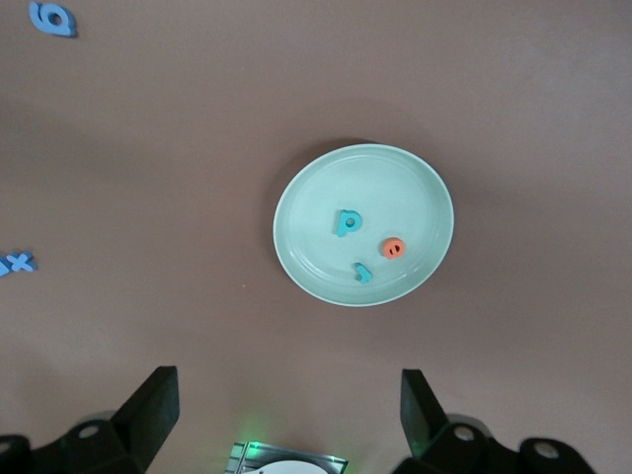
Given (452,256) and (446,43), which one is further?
(452,256)

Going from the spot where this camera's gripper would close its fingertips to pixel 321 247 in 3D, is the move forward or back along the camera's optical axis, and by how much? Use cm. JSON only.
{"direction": "forward", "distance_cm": 28.7}

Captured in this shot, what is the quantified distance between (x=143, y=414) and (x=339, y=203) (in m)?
0.330

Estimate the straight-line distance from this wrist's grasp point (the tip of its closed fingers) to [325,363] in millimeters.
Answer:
398

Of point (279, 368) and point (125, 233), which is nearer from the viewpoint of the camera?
point (125, 233)

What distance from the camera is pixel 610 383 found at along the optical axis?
0.571 meters

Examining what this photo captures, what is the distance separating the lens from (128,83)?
371 mm

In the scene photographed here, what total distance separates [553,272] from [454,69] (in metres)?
0.286

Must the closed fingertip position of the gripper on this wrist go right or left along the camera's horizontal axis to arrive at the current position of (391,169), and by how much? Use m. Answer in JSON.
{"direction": "right", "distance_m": 0.089}

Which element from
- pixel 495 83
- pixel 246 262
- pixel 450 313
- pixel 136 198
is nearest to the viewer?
pixel 495 83

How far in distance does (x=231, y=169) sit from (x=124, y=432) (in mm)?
329

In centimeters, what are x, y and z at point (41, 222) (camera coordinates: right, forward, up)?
(-31.9, 43.7, 1.8)

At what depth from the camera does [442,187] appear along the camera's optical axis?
39.7 cm

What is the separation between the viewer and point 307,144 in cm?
40.1

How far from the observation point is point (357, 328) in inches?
20.27

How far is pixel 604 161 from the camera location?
415 millimetres

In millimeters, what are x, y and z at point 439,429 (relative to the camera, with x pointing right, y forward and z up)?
(36, 112, -56)

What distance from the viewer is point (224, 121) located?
1.277 ft

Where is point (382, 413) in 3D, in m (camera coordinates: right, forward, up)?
(0.100, 0.593, -0.272)

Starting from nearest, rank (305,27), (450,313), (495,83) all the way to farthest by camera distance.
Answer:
1. (305,27)
2. (495,83)
3. (450,313)

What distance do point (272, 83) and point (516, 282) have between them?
15.01 inches

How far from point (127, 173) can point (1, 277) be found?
0.229m

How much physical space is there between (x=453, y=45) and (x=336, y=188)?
17.8 centimetres

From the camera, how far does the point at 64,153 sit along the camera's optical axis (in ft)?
1.315

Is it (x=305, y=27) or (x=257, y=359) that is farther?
(x=257, y=359)

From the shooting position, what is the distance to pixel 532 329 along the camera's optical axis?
0.520 m

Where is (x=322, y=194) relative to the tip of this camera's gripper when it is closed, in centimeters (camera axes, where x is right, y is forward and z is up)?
(1.5, 25.6, 10.9)
